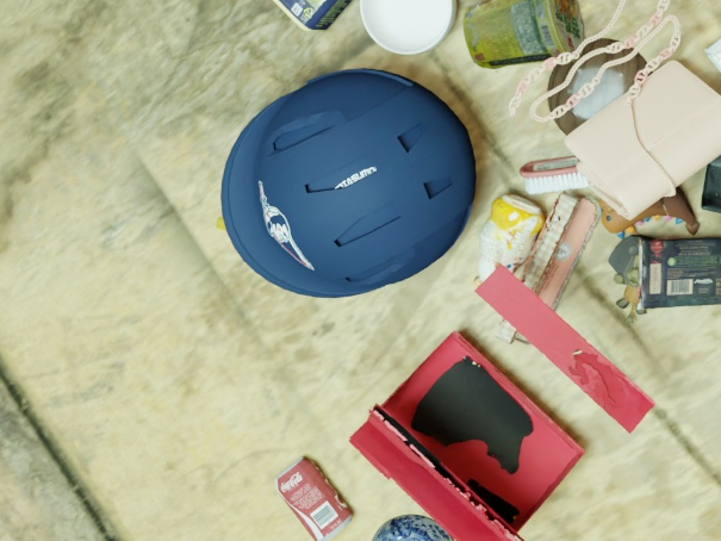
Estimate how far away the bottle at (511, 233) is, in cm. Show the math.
Edges: (515, 194), (478, 284)
True size ≈ 10.8 cm
Apparent size = sqrt((515 - 478)^2 + (284 - 194)^2) = 97 px
Focal length ≈ 1090 px
Depth = focal length * true size / apparent size = 1090 * 10.8 / 97 = 121.4 cm
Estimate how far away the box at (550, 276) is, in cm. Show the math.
Edges: (583, 196), (509, 343)
True size ≈ 18.2 cm
Apparent size = sqrt((583 - 509)^2 + (343 - 196)^2) = 165 px
Depth = focal length * true size / apparent size = 1090 * 18.2 / 165 = 120.2 cm
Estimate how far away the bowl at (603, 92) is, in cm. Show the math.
Edges: (554, 121), (643, 57)
True size ≈ 11.9 cm
Apparent size = sqrt((643 - 554)^2 + (121 - 57)^2) = 110 px
Depth = focal length * true size / apparent size = 1090 * 11.9 / 110 = 117.9 cm
